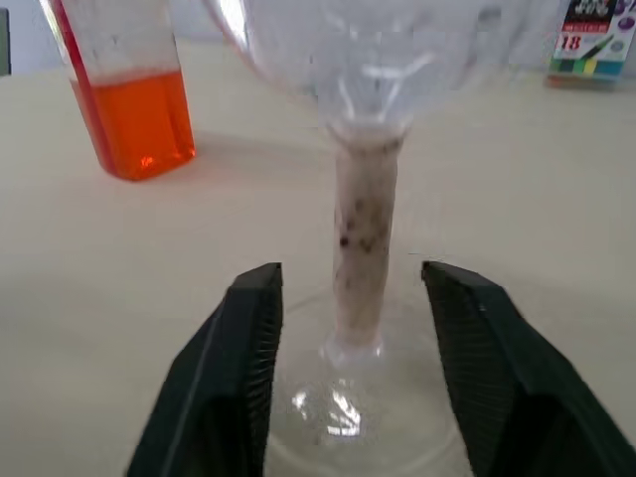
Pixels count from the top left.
Question: Range to pixel [96, 65]? Give it in cm. Return JSON.
Answer: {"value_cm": 21.1}

Question: I want to know how far pixel [591, 399] is from the camera. Give it in cm. Return JSON.
Answer: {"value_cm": 6.1}

Question: Of the orange-red drink at [140, 123] and the stem at [363, 234], which one is farther from the camera? Return JSON.
Answer: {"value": "orange-red drink"}

Question: Could you estimate how far pixel [365, 322] is from the camera? Give it in cm. Return JSON.
Answer: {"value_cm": 11.0}

Question: how far away is pixel [393, 129] from the camera in this shot
Give it in cm. Return JSON.
Answer: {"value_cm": 7.9}

Question: What's the camera's distance to pixel [113, 164]? Give it in cm. Return JSON.
Answer: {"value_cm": 24.0}

Question: How much farther into the scene does pixel [153, 122] lie than pixel [376, 224]? Give it in cm. Return JSON.
Answer: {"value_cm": 15.3}

